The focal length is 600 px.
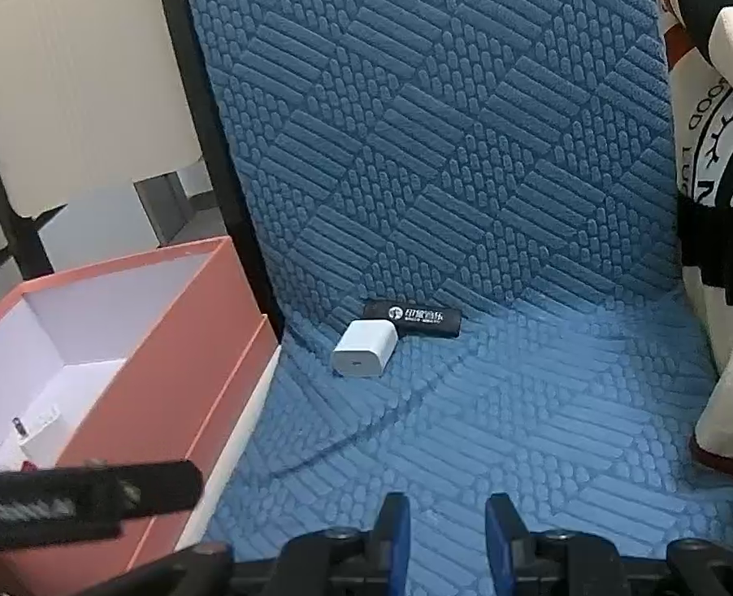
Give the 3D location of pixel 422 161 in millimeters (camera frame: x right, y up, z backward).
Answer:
(39, 101, -437)

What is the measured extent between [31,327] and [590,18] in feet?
2.037

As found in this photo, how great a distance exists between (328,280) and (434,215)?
0.337ft

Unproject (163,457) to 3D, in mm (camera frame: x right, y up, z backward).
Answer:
(-142, -105, -390)

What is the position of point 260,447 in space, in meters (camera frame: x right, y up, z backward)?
(-0.089, -0.120, -0.480)

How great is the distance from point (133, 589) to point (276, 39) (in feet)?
1.321

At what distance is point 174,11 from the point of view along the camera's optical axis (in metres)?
0.400

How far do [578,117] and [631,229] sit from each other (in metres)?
0.099

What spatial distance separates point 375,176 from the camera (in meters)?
0.448

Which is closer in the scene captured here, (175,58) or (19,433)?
(175,58)

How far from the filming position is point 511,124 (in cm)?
41.4

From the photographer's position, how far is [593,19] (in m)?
0.365

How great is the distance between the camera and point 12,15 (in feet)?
1.376

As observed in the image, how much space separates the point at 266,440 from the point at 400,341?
14.0cm

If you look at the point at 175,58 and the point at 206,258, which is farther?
the point at 206,258

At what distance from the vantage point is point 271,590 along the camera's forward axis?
7.3 cm

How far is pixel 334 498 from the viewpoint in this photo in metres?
0.420

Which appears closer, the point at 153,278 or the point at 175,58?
the point at 175,58

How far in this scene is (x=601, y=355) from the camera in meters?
0.445

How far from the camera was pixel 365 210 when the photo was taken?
1.520 ft

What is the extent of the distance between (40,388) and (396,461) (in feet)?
1.458
